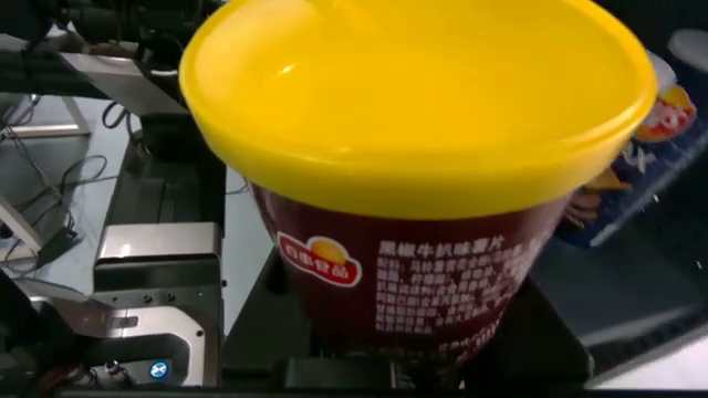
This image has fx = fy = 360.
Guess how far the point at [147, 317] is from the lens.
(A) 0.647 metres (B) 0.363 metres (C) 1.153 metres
B
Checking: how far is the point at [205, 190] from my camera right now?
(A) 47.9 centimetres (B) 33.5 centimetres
A
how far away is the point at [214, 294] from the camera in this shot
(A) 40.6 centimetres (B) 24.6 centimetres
A
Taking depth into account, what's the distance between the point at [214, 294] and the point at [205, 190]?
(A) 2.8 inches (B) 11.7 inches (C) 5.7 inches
C
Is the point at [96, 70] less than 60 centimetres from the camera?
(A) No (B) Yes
B
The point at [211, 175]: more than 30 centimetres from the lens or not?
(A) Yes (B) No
A
